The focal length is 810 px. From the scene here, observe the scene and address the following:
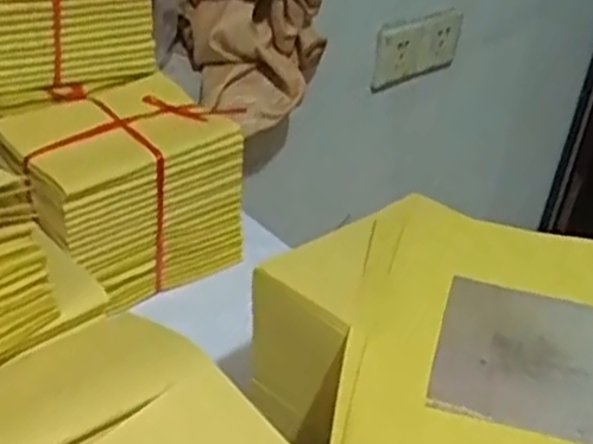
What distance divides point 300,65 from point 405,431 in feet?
2.204

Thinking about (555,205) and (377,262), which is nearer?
(377,262)

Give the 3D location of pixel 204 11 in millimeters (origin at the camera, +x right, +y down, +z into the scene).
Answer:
(-104, -239, 927)

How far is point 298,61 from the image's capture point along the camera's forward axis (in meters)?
0.985

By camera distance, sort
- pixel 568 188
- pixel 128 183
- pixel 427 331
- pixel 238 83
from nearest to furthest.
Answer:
pixel 427 331 < pixel 128 183 < pixel 238 83 < pixel 568 188

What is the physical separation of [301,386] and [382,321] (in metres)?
0.083

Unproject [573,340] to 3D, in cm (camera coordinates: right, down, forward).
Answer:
(15.4, 6.6, 44.9)

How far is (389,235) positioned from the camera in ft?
1.664

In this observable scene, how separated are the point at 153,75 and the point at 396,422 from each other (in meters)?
0.446

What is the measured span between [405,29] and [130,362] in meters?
0.715

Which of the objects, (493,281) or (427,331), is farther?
(493,281)

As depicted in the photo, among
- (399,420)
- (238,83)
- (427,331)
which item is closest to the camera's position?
(399,420)

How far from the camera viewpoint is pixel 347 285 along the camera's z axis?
0.460 m

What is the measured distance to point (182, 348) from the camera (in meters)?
0.515

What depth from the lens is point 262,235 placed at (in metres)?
0.765

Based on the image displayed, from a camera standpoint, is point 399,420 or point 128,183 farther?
point 128,183

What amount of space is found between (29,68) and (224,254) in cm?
22.8

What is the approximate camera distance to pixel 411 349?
0.419 metres

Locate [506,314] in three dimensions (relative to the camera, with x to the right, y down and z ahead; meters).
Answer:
(0.121, 0.053, 0.464)

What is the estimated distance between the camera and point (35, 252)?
20.16 inches

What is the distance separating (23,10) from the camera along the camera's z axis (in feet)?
2.159

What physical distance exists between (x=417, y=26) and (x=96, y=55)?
1.759 feet

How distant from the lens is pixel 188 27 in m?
0.960
